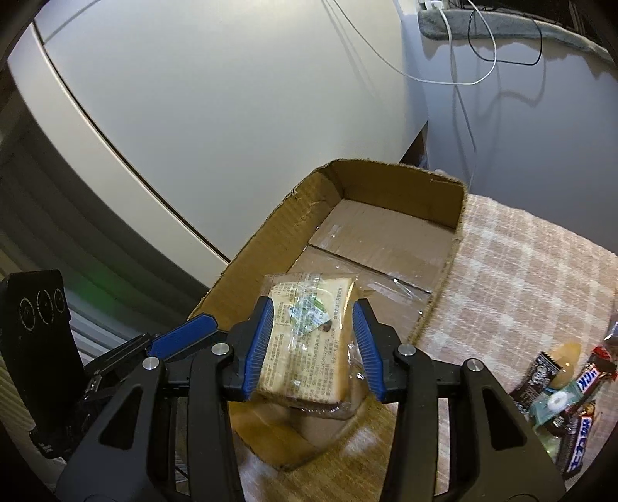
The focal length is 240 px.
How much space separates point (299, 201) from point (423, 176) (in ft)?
0.445

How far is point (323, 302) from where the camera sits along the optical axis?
186 mm

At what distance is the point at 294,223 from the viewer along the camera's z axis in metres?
0.265

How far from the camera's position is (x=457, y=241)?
14.3 centimetres

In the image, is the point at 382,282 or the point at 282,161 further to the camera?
the point at 282,161

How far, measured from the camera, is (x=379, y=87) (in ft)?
1.219

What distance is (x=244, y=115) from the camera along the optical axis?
9.14 inches

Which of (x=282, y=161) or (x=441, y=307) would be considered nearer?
(x=441, y=307)

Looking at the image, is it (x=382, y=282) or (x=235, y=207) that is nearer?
(x=382, y=282)

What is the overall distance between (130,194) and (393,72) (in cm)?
51.3

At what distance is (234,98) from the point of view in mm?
215

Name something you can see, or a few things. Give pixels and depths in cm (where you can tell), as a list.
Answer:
- box (398,189): 23.1 cm
- checked cloth (522,278)

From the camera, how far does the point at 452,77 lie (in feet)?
1.313

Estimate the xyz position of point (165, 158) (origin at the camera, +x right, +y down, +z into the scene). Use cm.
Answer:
(-14.1, -8.3, 18.9)

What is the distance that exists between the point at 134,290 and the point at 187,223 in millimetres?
204

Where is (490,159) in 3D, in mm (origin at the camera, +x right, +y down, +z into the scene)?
(511, -240, 501)

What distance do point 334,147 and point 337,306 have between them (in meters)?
0.259

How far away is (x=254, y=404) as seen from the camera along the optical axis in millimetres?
182
